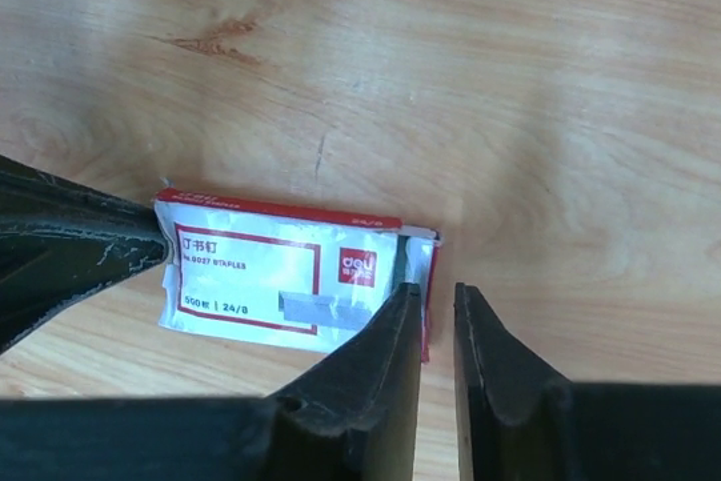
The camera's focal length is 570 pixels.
Could you estimate how far the white-and-red box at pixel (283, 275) is from the fingertips of the gripper? Use cm. Answer: 3.7
